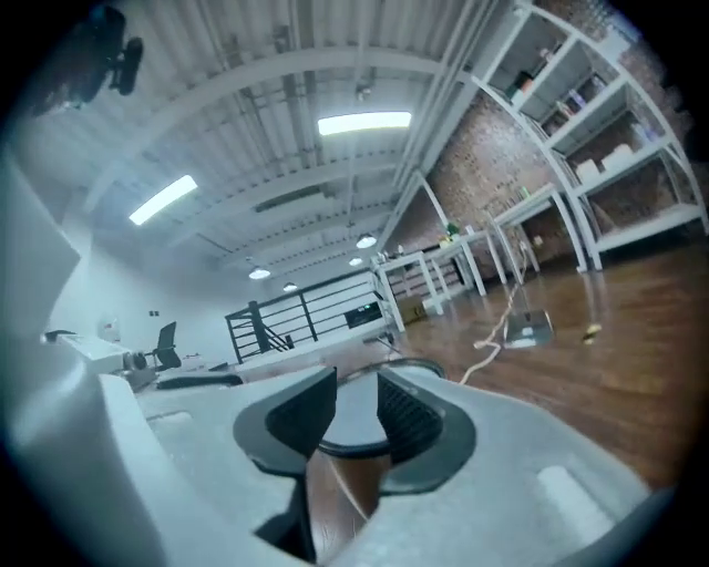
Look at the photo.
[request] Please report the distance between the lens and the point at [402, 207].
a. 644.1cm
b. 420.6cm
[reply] b
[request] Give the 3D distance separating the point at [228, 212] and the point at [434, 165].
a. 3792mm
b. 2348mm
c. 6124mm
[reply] a
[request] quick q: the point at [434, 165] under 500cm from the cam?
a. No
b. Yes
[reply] b
